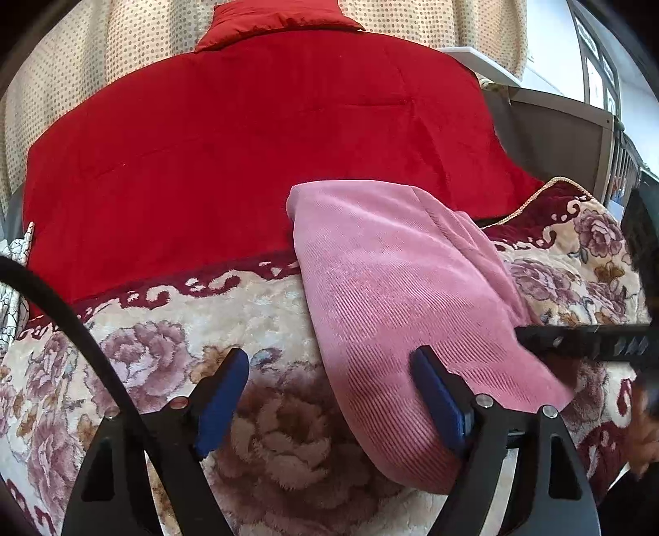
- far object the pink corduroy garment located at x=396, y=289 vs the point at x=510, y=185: The point at x=510, y=185
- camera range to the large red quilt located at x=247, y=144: 0.37 m
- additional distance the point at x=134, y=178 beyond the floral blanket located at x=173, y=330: 0.10 m
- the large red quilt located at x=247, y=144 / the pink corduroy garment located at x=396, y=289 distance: 0.38 m
